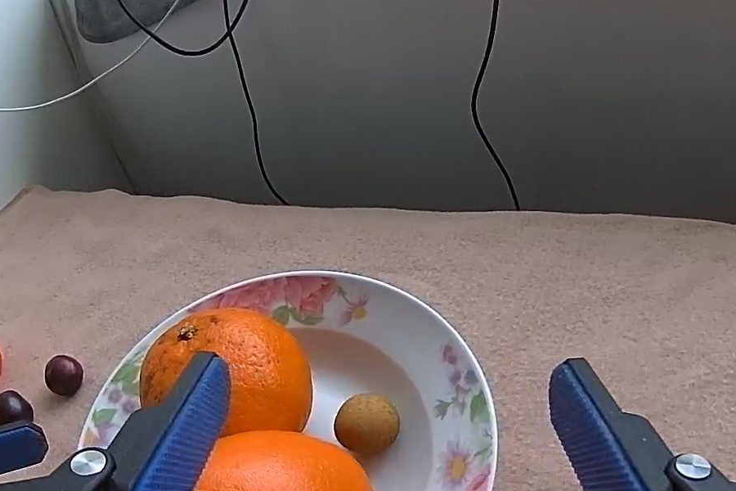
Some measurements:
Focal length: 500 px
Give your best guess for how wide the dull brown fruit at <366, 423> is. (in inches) Roughly 1.0 in
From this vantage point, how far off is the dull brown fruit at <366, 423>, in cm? Roughly 18.4 cm
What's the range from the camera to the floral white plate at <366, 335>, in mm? Roughly 222 mm
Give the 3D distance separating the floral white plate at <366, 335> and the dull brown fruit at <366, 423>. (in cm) Roughly 4.7 cm
